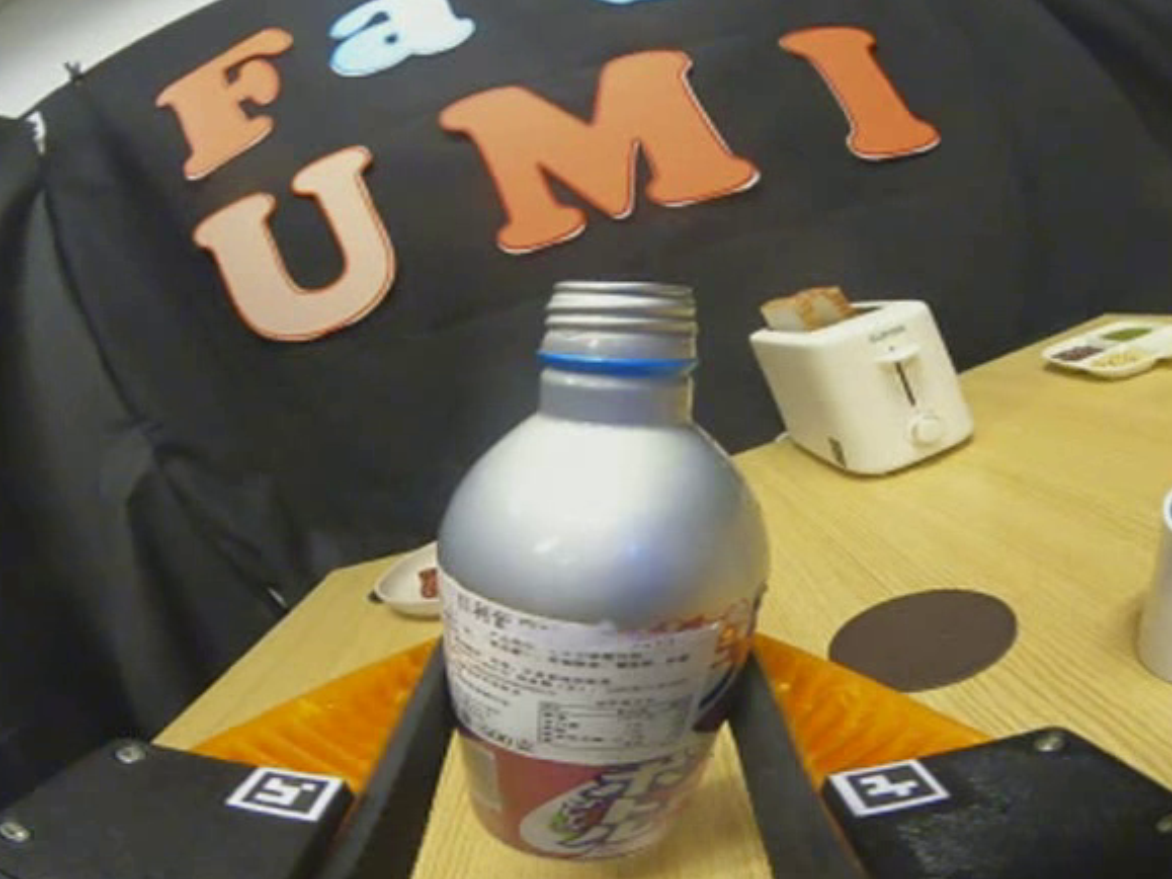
How wide should I open the fingers to get around the bottle near 602,541? Answer: 5.6 cm.
Which is closer to the camera if you compare the dark coaster near 917,643 and the bottle near 602,541? Answer: The bottle.
